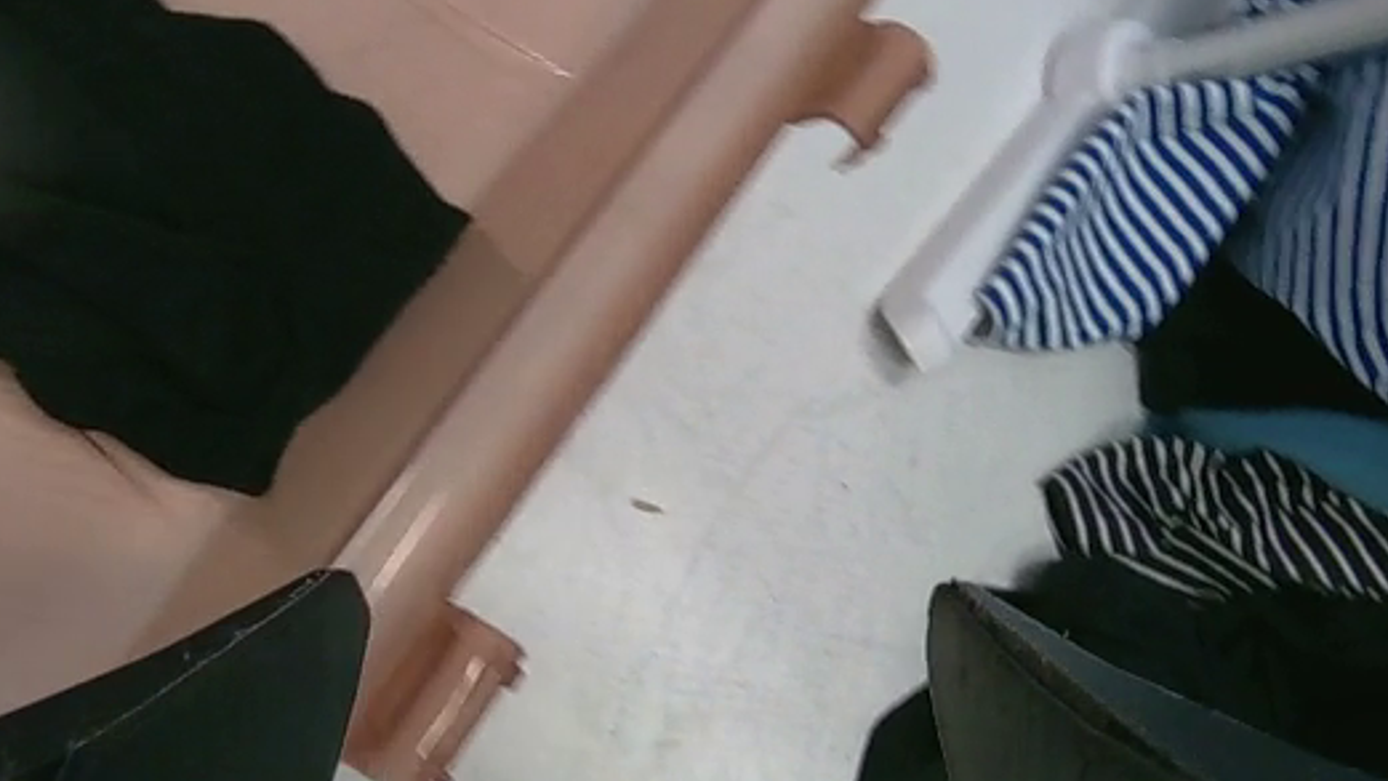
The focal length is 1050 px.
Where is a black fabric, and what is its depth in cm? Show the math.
Location: (105, 190)
Opposite edges: (7, 361), (164, 5)
Size in pixels = √((164 − 7)² + (361 − 5)²) = 389 px
Actual size ≈ 9.4 cm
Depth = focal length × actual size / size in pixels = 1050 × 9.4 / 389 = 25.4 cm
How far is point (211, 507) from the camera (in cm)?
28.4
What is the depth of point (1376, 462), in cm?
42.4
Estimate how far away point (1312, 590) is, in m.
0.47
